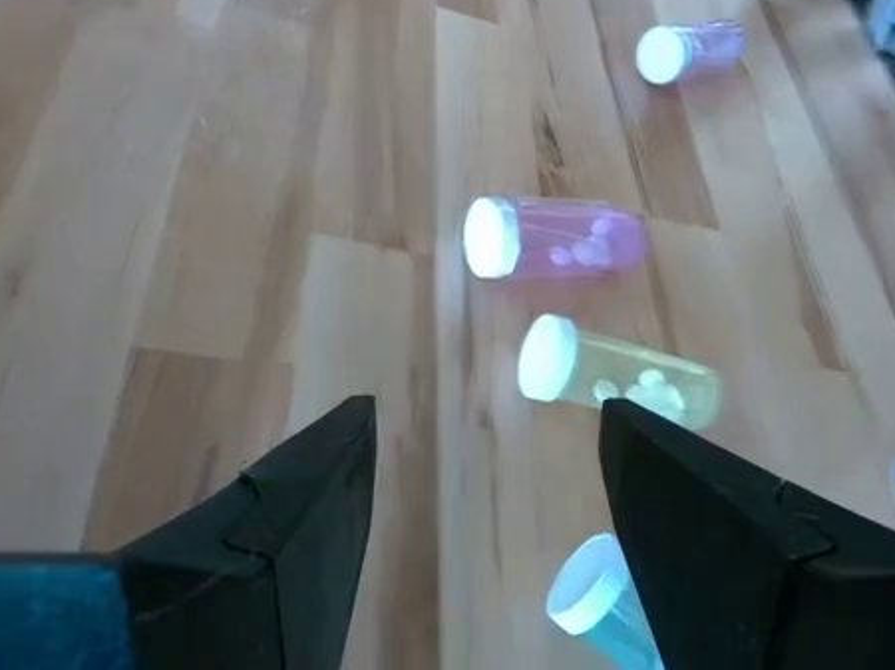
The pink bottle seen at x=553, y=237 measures 2.7 cm across.
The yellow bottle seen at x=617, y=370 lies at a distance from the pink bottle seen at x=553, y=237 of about 4.9 cm.
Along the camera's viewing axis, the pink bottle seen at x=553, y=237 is 21.6 cm out.
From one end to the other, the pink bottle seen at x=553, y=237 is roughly 6.7 cm.
